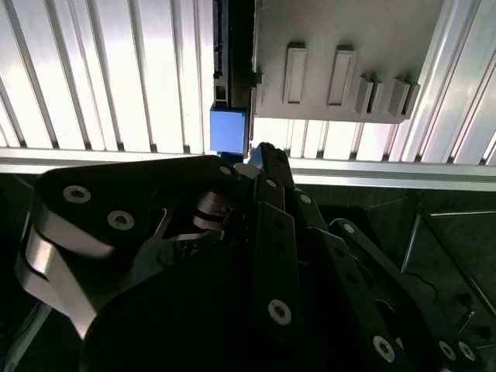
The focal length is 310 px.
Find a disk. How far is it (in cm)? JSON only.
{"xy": [229, 130], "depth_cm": 18.4}
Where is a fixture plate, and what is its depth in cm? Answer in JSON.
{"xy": [348, 46], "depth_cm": 29.3}
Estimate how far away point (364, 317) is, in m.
0.072
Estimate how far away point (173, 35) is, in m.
0.299
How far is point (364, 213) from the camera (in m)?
1.402
